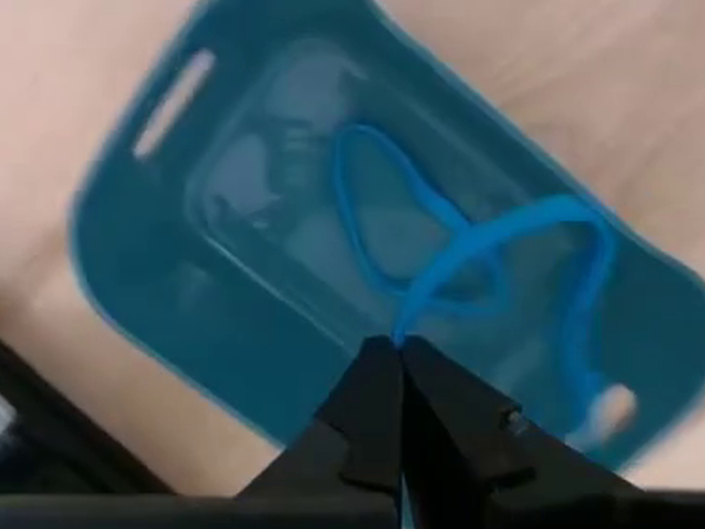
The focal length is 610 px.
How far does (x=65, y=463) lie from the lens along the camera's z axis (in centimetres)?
20.9

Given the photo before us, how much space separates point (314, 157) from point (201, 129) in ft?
0.120

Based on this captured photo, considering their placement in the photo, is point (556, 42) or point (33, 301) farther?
point (33, 301)

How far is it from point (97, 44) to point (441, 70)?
113mm

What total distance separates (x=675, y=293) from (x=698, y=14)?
0.086 metres

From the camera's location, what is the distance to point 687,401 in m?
0.157

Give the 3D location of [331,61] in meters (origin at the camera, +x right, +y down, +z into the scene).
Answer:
(-0.007, -0.062, 0.188)

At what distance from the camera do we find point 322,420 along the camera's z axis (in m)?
0.073

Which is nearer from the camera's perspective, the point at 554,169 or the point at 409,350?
the point at 409,350

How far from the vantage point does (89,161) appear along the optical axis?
203mm

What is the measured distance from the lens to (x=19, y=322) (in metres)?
0.224

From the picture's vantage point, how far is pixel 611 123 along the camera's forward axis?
19.3 centimetres

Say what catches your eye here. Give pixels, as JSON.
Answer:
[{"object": "blue rubber band", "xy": [505, 233]}]

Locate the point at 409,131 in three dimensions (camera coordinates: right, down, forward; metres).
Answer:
(0.018, -0.042, 0.194)

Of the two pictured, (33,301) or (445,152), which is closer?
(445,152)

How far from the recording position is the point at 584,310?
199mm

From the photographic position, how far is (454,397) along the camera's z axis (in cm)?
7.9

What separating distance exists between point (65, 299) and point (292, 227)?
0.296 feet
